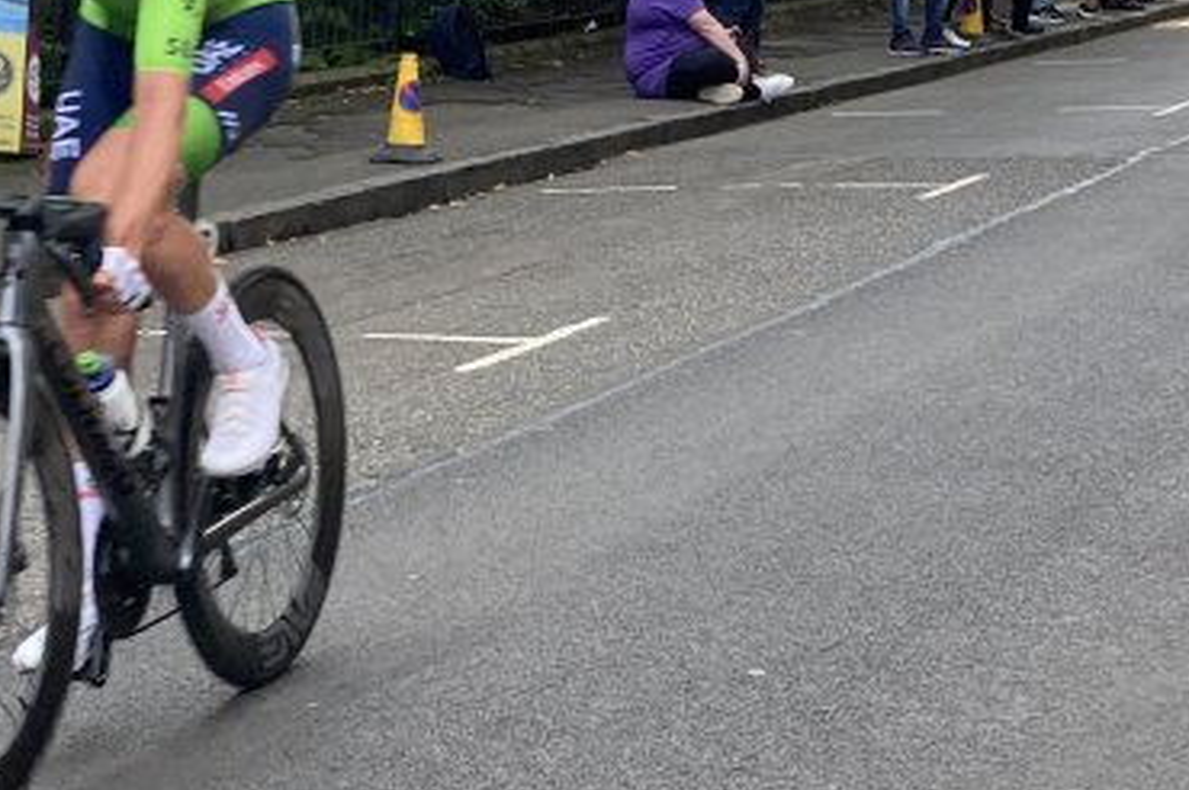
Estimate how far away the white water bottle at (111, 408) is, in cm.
520.5
